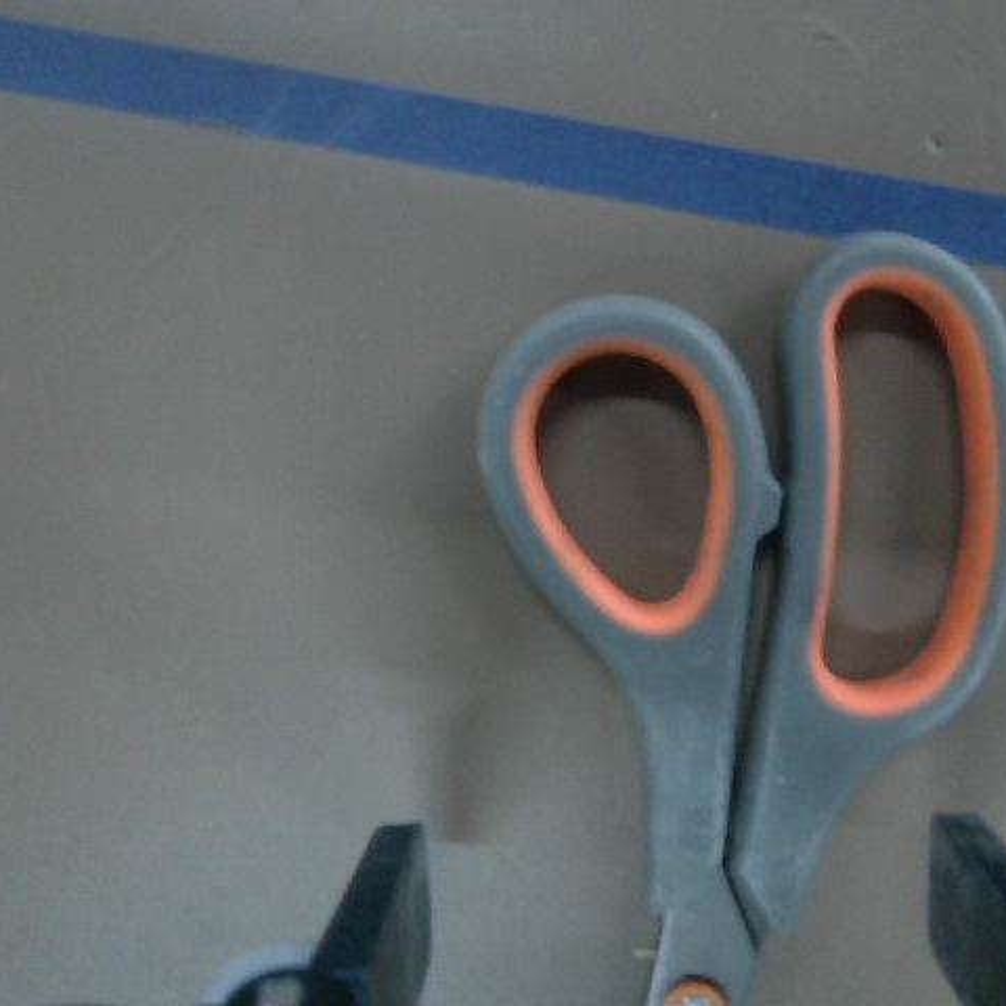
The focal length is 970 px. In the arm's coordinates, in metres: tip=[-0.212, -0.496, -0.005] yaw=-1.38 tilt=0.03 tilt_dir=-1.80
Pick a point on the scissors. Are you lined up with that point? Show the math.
Scissors: at (745, 801)
Where the gripper would land: (674, 856)
Gap right in the picture ≈ 0.011 m
Gap up in the picture ≈ 0.012 m
Picture right, in the arm's axes = (cos(yaw), sin(yaw)) = (cos(-1.38), sin(-1.38)) = (0.190, -0.982)
Picture up, in the arm's axes = (-sin(yaw), cos(yaw)) = (0.982, 0.190)
Move = gap right * picture right + gap up * picture up = 0.011 * (0.190, -0.982) + 0.012 * (0.982, 0.190) = (0.014, -0.009) m
Goal = tip + move = (-0.212, -0.496) + (0.014, -0.009) = (-0.198, -0.505) m
Length of the move = sqrt(0.014^2 + (-0.009)^2) = 0.017 m
Lined up (within 0.02 m)? 0.017 < 0.02, so yes
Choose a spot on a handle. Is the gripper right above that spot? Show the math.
Handle: at (828, 728)
Where the gripper would land: (674, 856)
Gap right in the picture ≈ 0.023 m
Gap up in the picture ≈ 0.024 m
Picture right, in the arm's axes = (cos(yaw), sin(yaw)) = (cos(-1.38), sin(-1.38)) = (0.190, -0.982)
Picture up, in the arm's axes = (-sin(yaw), cos(yaw)) = (0.982, 0.190)
Move = gap right * picture right + gap up * picture up = 0.023 * (0.190, -0.982) + 0.024 * (0.982, 0.190) = (0.028, -0.018) m
Goal = tip + move = (-0.212, -0.496) + (0.028, -0.018) = (-0.184, -0.514) m
Length of the move = sqrt(0.028^2 + (-0.018)^2) = 0.033 m
Lined up (within 0.02 m)? 0.033 >= 0.02, so no
